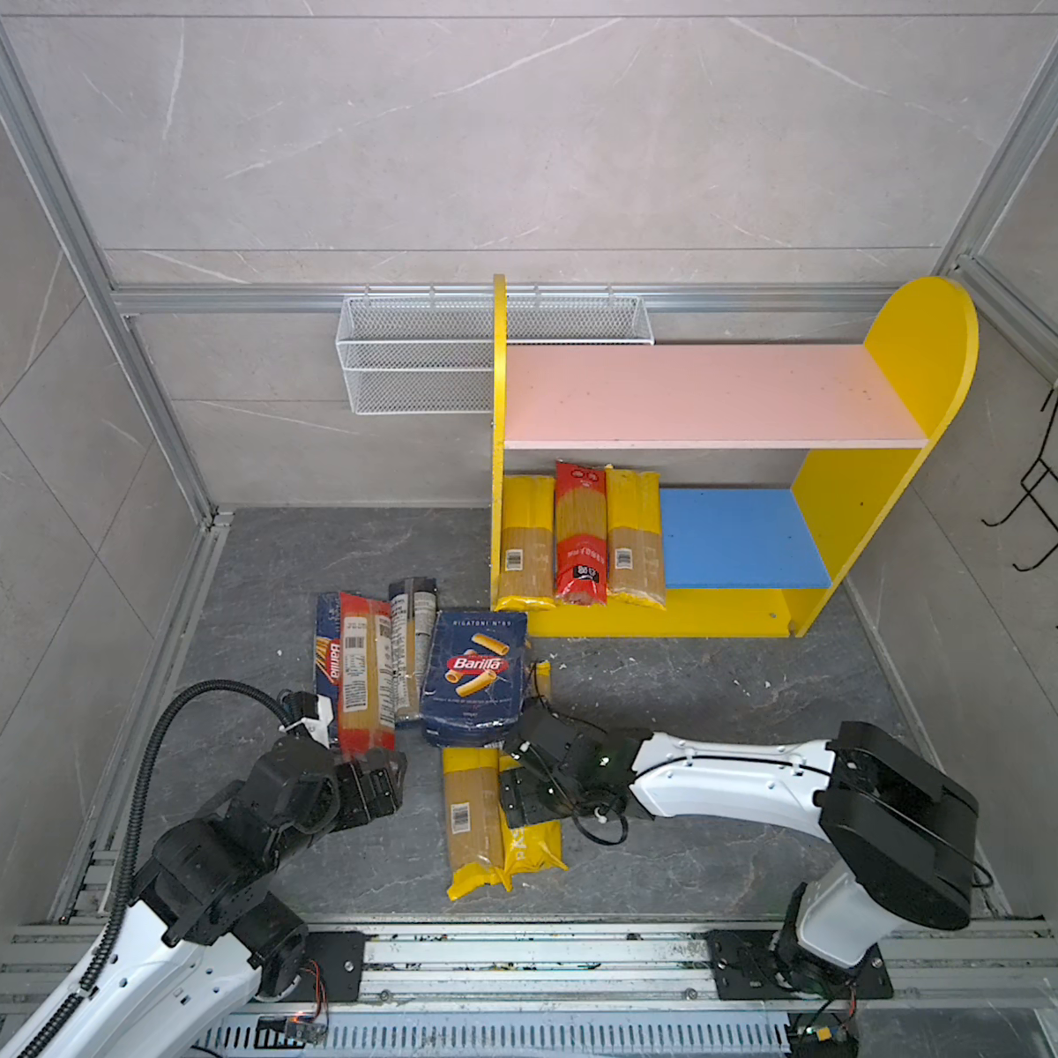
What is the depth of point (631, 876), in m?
0.819
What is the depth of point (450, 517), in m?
1.218
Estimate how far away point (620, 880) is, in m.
0.817
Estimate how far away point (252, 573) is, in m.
1.135
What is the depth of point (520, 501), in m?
1.009
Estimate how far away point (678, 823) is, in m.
0.860
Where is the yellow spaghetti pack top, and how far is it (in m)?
(527, 506), 0.997 m
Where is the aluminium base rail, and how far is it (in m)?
(329, 987), 0.733 m
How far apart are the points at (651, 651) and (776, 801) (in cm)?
54.1
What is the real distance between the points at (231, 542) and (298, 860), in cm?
59.4
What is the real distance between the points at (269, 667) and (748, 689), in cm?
74.6
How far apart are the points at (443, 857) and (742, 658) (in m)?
0.555
